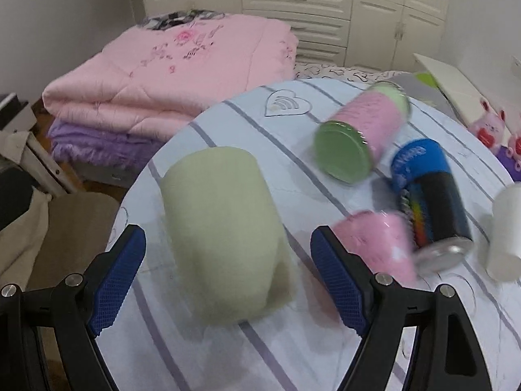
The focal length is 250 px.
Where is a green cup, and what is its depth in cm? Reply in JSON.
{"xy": [223, 230], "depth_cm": 13.6}
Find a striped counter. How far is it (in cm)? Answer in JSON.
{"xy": [313, 364], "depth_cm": 12.1}
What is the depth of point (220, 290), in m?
0.121
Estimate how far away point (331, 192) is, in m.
0.223
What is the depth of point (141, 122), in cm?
77.0
